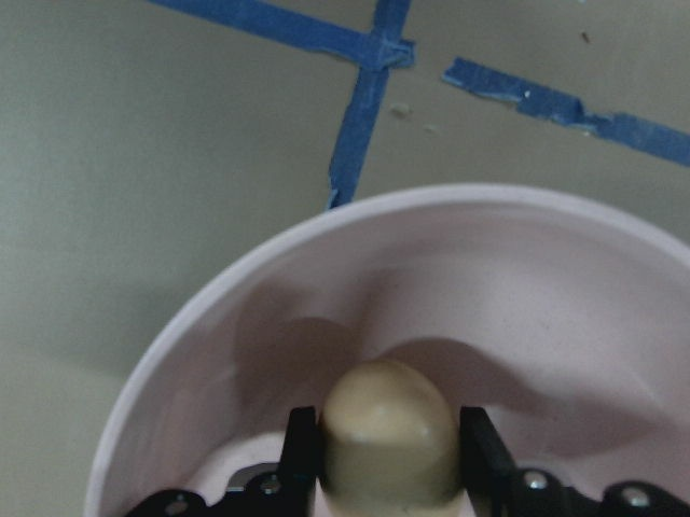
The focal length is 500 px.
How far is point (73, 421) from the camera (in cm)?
16.1
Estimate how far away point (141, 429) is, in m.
0.14
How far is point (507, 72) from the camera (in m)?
0.15
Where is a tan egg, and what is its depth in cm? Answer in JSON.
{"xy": [388, 430], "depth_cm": 13.0}
